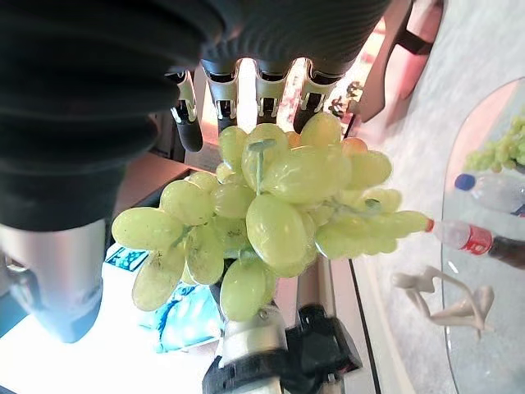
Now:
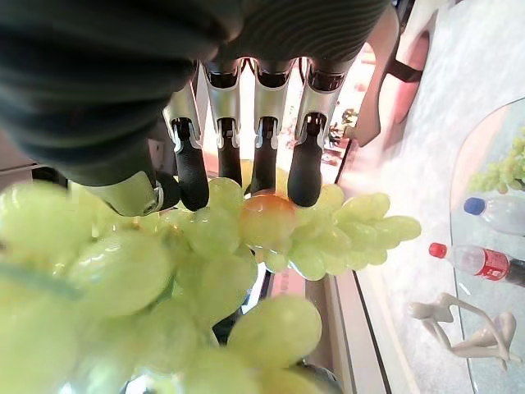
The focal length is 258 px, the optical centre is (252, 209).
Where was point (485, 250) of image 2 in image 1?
[471, 226]
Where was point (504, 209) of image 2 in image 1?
[494, 186]
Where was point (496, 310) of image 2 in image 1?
[477, 284]
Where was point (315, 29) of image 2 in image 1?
on the gripper
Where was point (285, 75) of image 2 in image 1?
on the gripper
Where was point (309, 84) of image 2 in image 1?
on the gripper
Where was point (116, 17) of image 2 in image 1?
on the gripper
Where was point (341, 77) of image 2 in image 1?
on the gripper
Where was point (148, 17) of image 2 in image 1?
on the gripper
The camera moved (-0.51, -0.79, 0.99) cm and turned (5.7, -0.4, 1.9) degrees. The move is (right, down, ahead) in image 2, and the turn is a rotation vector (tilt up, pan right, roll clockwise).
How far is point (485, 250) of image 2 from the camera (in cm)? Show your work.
Match in image 1: (471, 226)
Lens distortion: small
Corrected for the turn = (471, 226) rotated by (-5.7, 0.4, -1.9) degrees = (477, 245)
Parallax in x = 477 − 485 = -8 px, too small to triangulate
Depth ≈ 47.5 cm
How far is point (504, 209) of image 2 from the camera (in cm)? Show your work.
Match in image 1: (494, 186)
Lens distortion: small
Corrected for the turn = (494, 186) rotated by (-5.7, 0.4, -1.9) degrees = (496, 204)
Parallax in x = 496 − 504 = -8 px, too small to triangulate
Depth ≈ 40.9 cm
